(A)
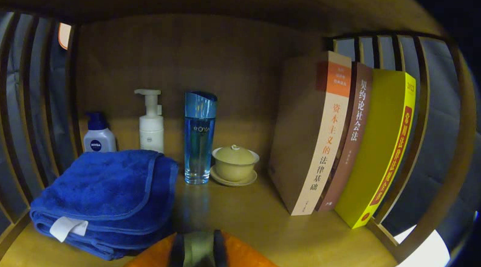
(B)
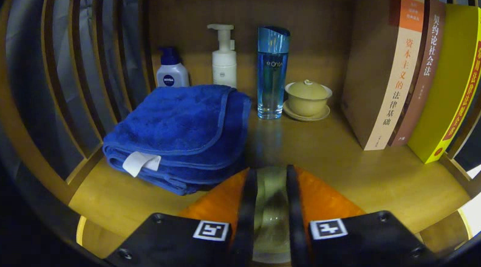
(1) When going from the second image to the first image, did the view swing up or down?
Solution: up
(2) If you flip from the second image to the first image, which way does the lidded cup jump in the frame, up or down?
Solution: down
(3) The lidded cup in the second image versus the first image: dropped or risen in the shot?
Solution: risen
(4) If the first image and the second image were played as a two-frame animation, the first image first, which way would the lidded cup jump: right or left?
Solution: right
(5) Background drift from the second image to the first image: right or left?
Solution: left
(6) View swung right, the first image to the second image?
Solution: no
